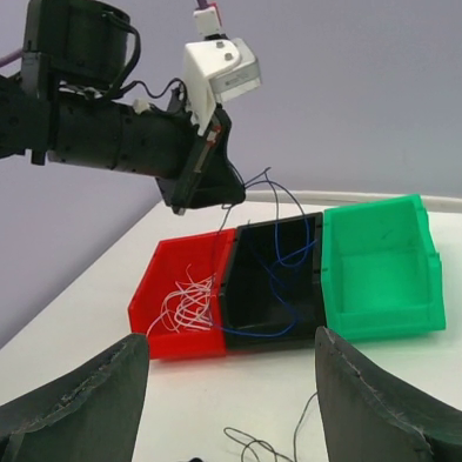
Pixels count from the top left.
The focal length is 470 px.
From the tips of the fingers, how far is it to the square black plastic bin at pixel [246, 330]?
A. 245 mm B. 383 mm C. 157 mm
B
